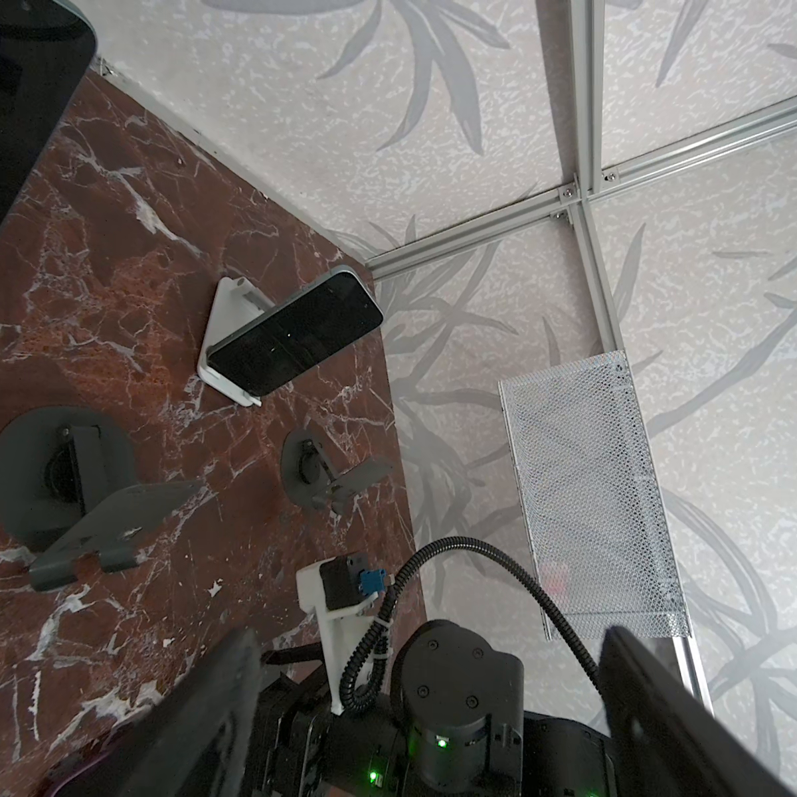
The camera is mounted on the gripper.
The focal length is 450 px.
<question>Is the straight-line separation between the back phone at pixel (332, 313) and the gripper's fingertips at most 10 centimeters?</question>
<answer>No.</answer>
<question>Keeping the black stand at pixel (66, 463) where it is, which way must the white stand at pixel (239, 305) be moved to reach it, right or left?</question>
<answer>Left.</answer>
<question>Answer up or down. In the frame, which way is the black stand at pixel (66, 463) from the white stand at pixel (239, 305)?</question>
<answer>Down.</answer>
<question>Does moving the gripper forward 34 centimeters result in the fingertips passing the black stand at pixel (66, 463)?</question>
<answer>Yes.</answer>
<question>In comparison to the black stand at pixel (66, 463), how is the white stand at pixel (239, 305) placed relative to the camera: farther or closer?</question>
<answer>Farther.</answer>
